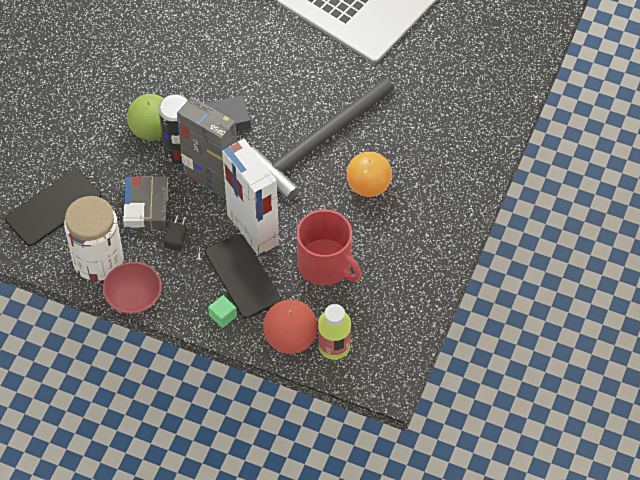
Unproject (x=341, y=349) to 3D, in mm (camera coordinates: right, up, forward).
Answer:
(33, -170, 2753)

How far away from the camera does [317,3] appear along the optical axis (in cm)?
312.9

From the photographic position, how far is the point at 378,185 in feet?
9.474

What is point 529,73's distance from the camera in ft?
10.058

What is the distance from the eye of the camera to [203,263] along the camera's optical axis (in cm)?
286.7

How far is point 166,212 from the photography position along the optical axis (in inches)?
114.17

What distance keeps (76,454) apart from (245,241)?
808mm

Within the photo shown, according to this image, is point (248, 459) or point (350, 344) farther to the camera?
point (248, 459)

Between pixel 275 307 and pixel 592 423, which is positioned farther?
pixel 592 423

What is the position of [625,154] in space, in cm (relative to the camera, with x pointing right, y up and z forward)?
(66.1, 18.5, 384.1)

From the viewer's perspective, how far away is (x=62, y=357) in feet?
11.755

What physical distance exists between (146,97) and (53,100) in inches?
7.31

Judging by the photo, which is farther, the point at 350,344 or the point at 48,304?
the point at 48,304

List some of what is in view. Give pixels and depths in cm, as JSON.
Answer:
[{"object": "phone", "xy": [49, 207], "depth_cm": 291.3}]

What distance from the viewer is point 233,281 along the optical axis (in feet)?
9.318

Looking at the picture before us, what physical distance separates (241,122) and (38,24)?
0.428 m

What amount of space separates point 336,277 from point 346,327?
14.1cm

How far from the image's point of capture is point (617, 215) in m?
3.760
